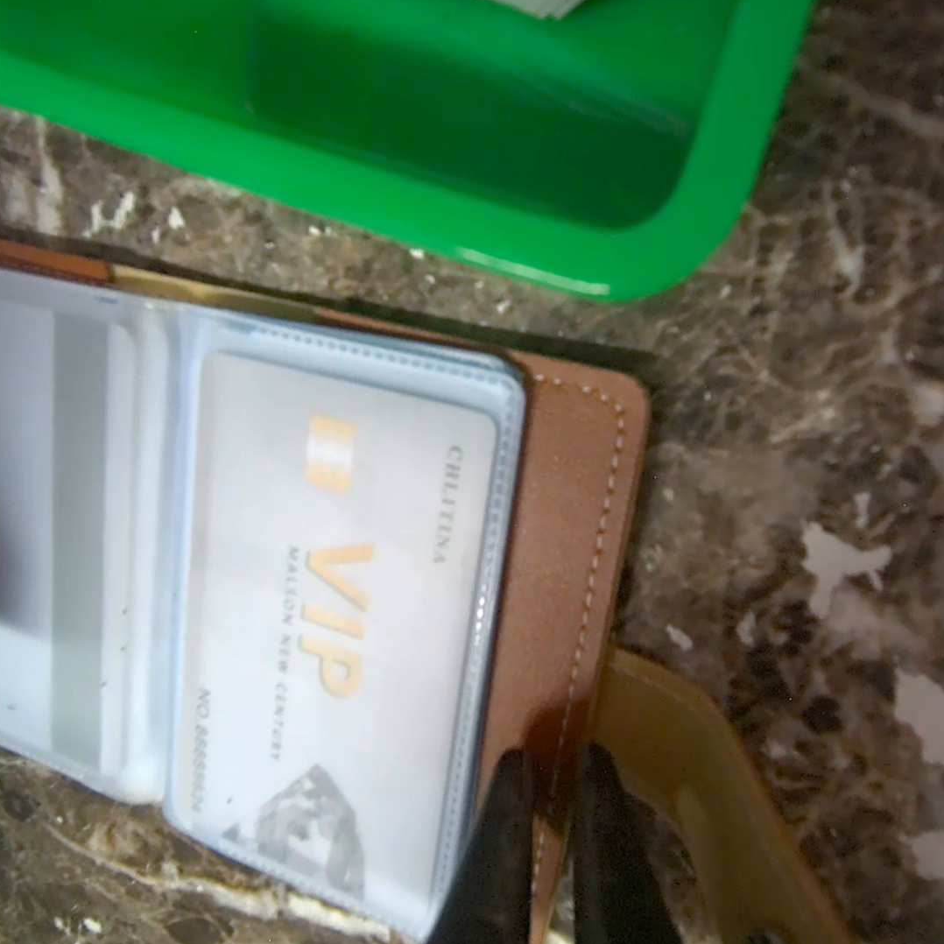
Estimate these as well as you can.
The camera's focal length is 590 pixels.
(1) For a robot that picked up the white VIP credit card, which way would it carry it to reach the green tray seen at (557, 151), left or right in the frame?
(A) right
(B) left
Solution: A
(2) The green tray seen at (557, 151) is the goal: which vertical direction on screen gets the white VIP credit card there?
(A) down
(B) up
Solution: B
